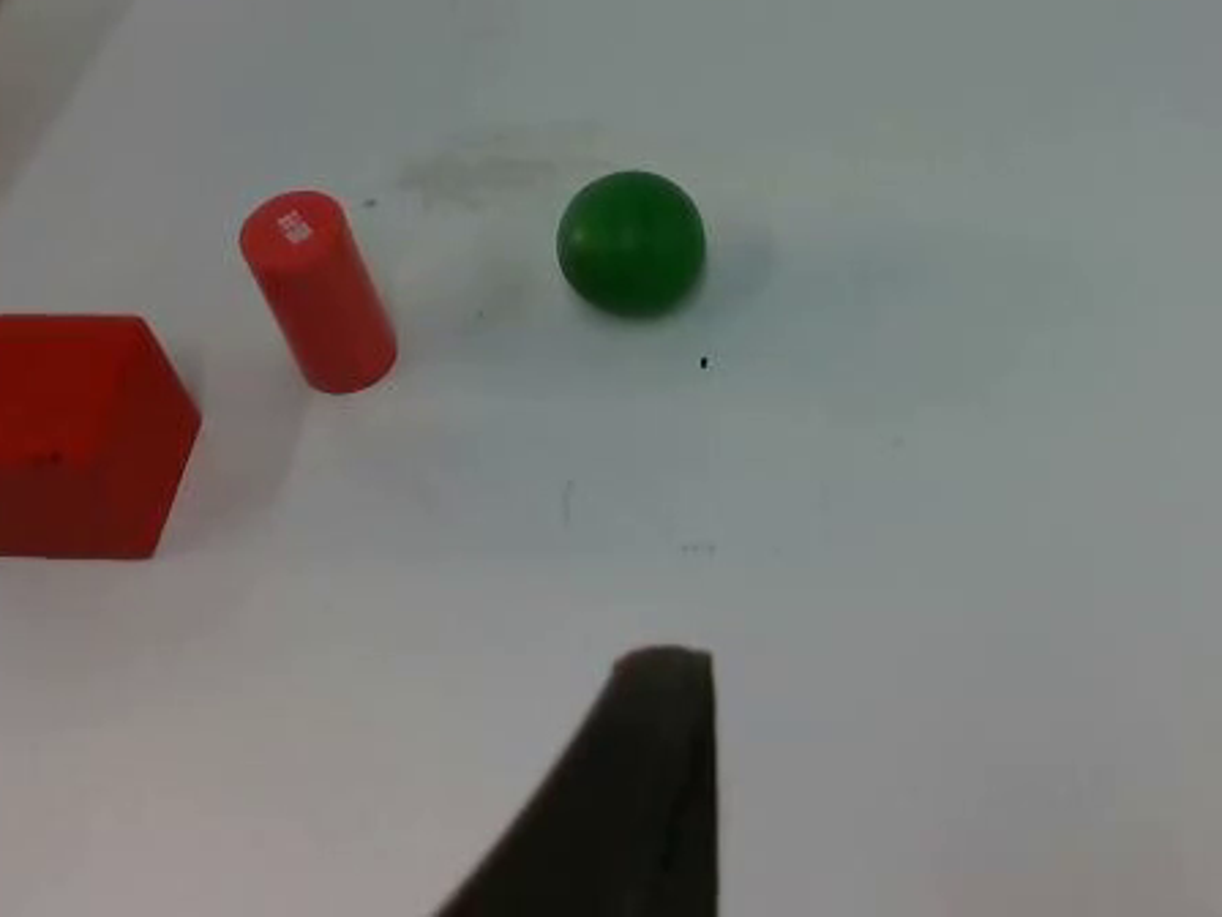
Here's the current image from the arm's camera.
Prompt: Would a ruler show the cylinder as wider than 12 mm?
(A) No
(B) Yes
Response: B

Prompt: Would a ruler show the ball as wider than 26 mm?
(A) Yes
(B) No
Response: A

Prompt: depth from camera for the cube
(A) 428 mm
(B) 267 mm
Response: A

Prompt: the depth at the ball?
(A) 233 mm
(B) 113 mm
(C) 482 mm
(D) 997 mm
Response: C

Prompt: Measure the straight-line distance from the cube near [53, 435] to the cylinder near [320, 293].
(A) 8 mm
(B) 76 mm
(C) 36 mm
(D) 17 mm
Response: B

